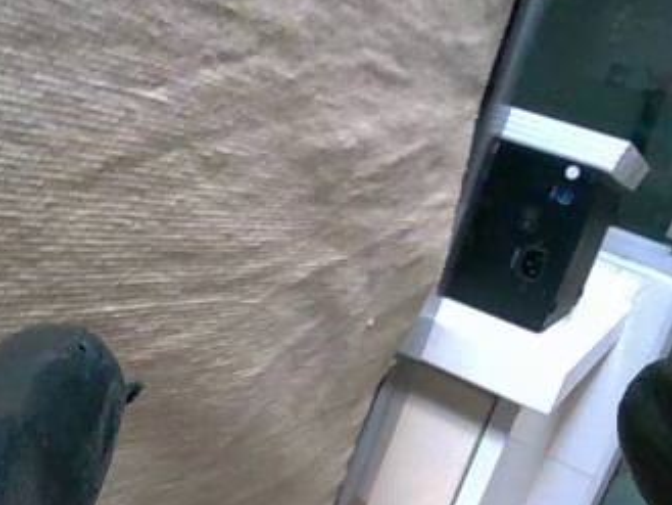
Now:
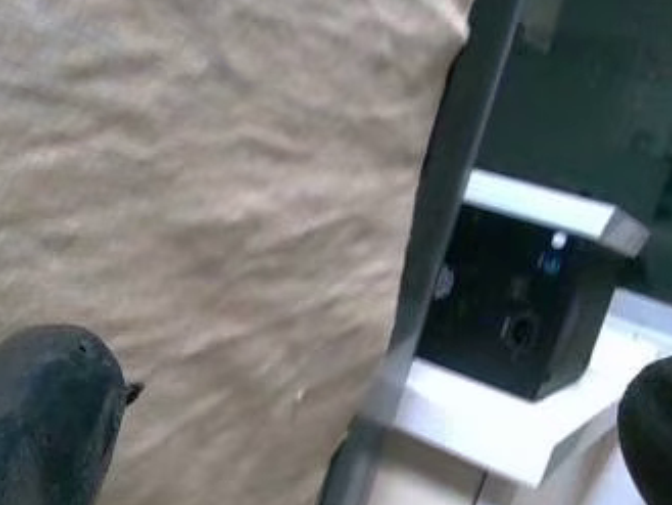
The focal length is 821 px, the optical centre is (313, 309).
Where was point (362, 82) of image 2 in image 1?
[457, 7]
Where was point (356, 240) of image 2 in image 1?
[430, 169]
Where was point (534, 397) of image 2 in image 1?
[538, 329]
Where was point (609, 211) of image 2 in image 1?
[624, 146]
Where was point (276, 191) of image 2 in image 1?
[382, 117]
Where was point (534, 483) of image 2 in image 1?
[543, 413]
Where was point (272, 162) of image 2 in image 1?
[383, 87]
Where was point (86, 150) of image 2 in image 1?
[246, 68]
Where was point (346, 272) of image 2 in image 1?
[419, 202]
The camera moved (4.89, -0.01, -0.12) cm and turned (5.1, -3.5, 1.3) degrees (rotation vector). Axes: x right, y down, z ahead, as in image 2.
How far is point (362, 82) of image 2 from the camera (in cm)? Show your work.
Match in image 1: (457, 7)
Lens distortion: small
With the camera's turn undone = (457, 7) rotated by (-5.1, 3.5, -1.3) degrees = (498, 81)
Shift in x = 498 − 362 = 136 px
Pixels from centre = 498 − 313 = 185 px
Depth = (focal length × move right − pixels from centre × move ahead) / shift = (821 × 4.89 − 185 × (-0.12)) / 136 = (4014.69 − (-22.2)) / 136 = 4036.89 / 136 = 29.7 cm
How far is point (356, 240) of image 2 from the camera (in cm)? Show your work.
Match in image 1: (430, 169)
Lens distortion: small
With the camera's turn undone = (430, 169) rotated by (-5.1, 3.5, -1.3) degrees = (478, 239)
Shift in x = 478 − 356 = 122 px
Pixels from centre = 478 − 313 = 165 px
Depth = (focal length × move right − pixels from centre × move ahead) / shift = (821 × 4.89 − 165 × (-0.12)) / 122 = (4014.69 − (-19.8)) / 122 = 4034.49 / 122 = 33.1 cm
